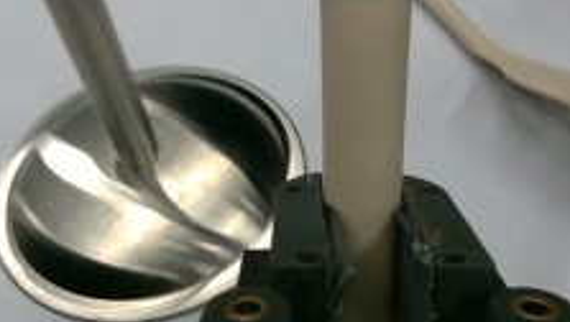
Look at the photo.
which nearer pixel (254, 198) vs pixel (423, 231)	pixel (423, 231)
pixel (60, 67) observed depth (cm)	31.7
Euclidean pixel (100, 274)–pixel (60, 67) (cm)	14.0
pixel (21, 123) depth from viewpoint (cm)	28.9
camera depth of pixel (443, 103) (cm)	29.2
less depth (pixel (236, 26) vs pixel (100, 274))	pixel (100, 274)
point-to-point distance pixel (254, 198)–pixel (443, 103) (cm)	11.7
